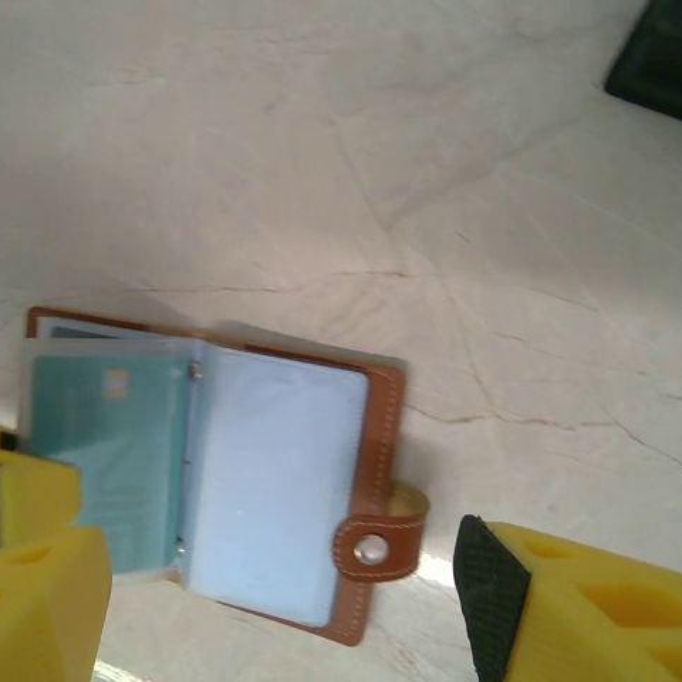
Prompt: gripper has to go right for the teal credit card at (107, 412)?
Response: No.

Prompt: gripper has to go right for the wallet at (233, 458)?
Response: No.

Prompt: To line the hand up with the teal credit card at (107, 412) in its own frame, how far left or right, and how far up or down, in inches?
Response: 2.5 inches to the left / 1.6 inches down.

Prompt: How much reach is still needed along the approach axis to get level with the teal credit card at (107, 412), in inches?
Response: 4.1 inches.

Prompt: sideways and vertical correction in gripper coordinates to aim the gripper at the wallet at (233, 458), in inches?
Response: 0.7 inches to the left / 2.2 inches down.

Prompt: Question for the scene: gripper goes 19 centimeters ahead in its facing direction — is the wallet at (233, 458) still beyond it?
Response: No.

